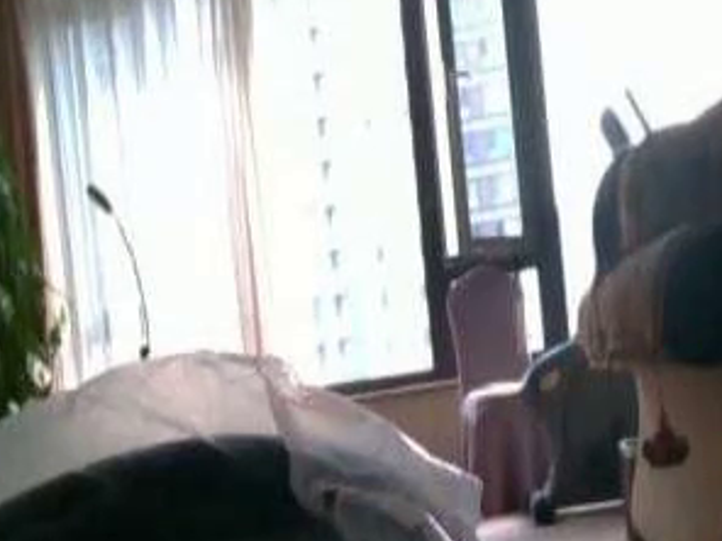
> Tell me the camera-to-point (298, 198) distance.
I'd say 14.3 ft.
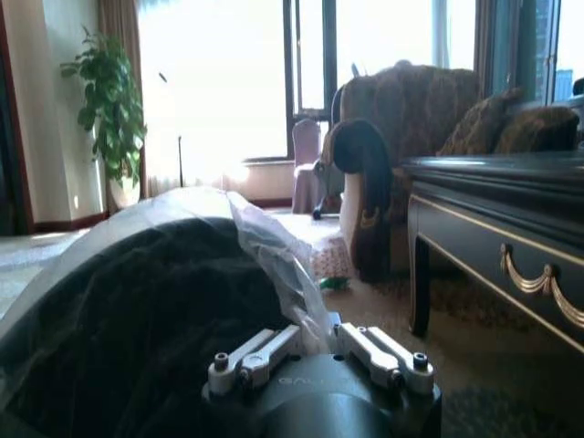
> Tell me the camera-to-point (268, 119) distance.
I'd say 13.9 ft.
